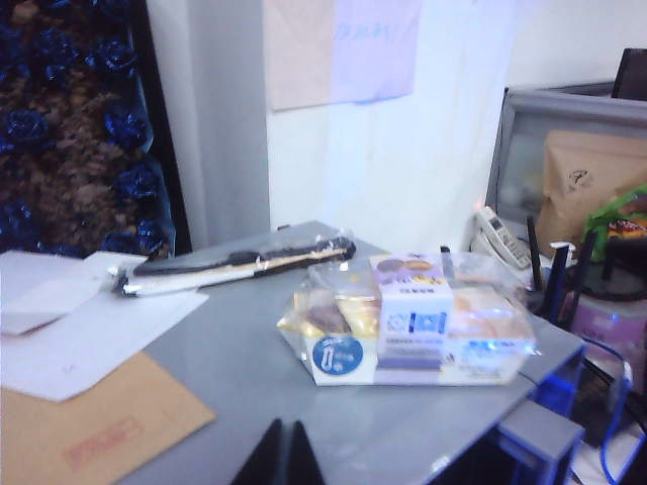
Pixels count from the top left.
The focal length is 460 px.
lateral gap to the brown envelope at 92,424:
Left 12.0 centimetres.
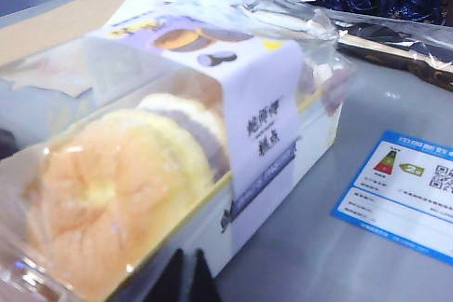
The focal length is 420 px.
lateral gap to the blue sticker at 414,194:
Right 8.0 centimetres.
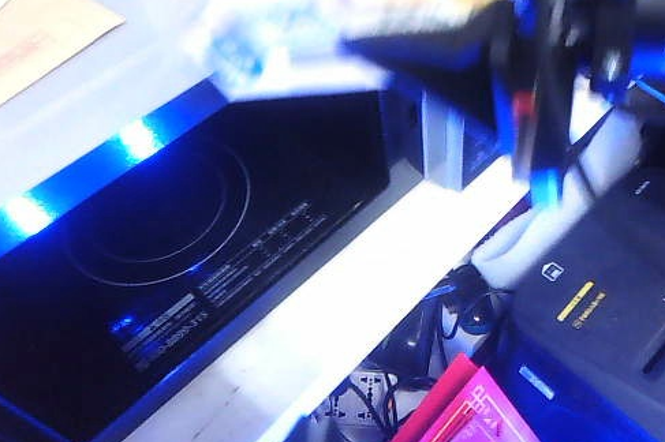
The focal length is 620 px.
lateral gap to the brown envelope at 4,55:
Left 19.1 centimetres.
